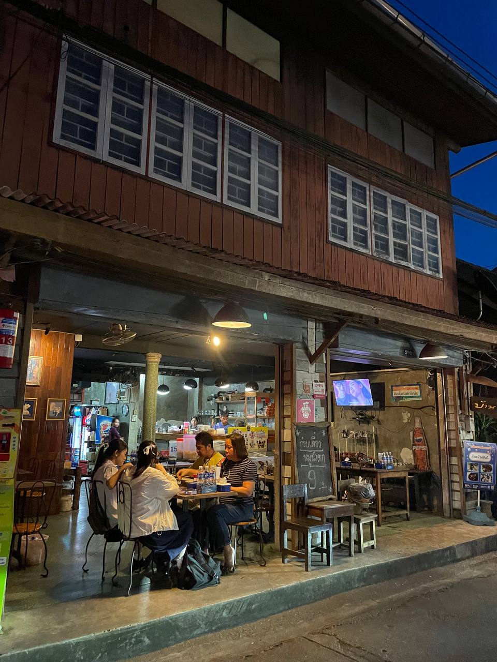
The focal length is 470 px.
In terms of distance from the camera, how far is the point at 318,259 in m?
8.01

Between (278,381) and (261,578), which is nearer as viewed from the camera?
(261,578)

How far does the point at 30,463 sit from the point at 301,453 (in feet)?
16.6

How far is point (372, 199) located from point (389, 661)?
24.5 ft

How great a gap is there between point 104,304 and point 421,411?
26.6 ft

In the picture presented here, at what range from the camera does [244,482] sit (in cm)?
632

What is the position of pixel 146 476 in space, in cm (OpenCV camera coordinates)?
(-111, 159, 515)

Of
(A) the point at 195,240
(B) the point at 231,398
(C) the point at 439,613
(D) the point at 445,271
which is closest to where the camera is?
(C) the point at 439,613

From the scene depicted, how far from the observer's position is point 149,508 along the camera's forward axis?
16.9 feet

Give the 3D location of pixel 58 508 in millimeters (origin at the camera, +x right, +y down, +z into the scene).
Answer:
(-3608, 3381, 8961)

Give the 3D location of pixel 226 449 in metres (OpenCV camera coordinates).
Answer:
(-0.31, 1.66, 6.61)

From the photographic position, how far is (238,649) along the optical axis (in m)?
4.40

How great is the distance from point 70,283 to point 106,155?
1799 millimetres

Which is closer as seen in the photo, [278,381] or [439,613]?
[439,613]

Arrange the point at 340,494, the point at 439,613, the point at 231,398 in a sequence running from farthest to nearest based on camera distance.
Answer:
1. the point at 231,398
2. the point at 340,494
3. the point at 439,613

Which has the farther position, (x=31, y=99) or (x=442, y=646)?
(x=31, y=99)

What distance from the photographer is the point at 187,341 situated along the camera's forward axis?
11164mm

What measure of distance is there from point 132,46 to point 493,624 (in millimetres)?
8084

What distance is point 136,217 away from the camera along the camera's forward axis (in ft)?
19.6

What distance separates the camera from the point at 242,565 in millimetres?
6152

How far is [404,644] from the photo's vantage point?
177 inches

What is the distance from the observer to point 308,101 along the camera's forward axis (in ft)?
27.3

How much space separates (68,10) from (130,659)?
7.15 meters
